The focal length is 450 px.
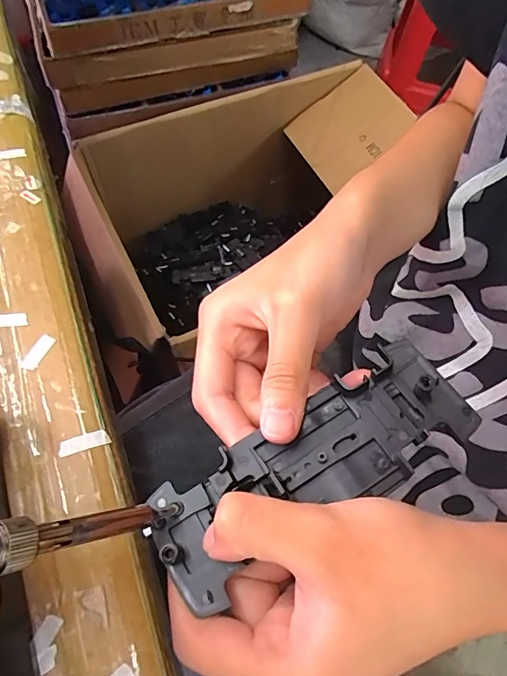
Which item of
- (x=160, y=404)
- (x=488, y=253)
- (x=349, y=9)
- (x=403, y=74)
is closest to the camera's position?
(x=488, y=253)

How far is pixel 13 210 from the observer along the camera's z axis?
227 millimetres

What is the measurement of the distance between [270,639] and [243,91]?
3.025ft

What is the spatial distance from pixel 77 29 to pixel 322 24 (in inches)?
44.02

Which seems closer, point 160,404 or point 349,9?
point 160,404

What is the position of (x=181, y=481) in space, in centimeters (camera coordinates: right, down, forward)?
(-5.7, 11.4, 35.9)

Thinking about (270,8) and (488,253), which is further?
(270,8)

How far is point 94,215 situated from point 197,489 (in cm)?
71.3

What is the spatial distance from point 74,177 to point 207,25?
35.0 cm

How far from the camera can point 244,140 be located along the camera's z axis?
3.115 feet

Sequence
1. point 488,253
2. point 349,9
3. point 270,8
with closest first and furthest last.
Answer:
point 488,253, point 270,8, point 349,9

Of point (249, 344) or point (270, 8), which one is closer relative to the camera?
point (249, 344)

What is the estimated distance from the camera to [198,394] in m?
0.193

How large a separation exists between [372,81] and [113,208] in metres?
0.573

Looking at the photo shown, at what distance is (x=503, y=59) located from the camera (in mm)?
216

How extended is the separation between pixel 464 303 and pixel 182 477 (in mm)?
250

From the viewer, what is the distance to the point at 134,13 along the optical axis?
75.2cm

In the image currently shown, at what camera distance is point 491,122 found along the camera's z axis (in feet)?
0.760

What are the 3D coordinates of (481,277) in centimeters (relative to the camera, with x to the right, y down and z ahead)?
(15.1, -4.0, 30.0)

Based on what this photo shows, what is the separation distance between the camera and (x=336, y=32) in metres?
1.568

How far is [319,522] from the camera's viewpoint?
0.467ft

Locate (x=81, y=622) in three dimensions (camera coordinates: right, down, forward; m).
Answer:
(-0.057, 0.095, 0.151)

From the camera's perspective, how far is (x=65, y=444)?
0.580ft
